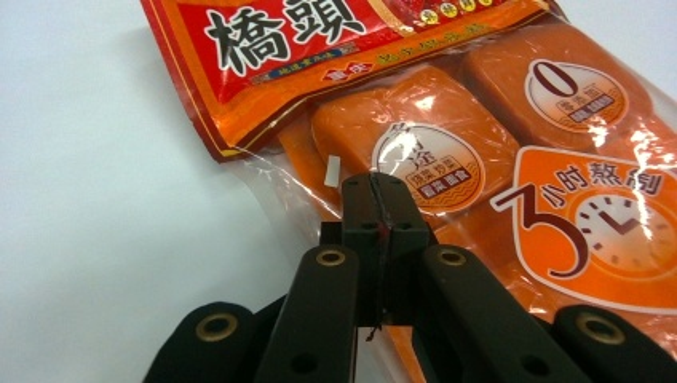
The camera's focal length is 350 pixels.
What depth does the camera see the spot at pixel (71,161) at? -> 16.3 cm
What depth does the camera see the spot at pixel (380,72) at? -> 13.6 cm
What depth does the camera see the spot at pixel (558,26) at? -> 16.2 cm
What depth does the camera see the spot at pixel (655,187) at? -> 11.4 cm
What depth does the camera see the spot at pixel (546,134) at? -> 12.1 cm
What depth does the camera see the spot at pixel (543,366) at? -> 4.6 cm
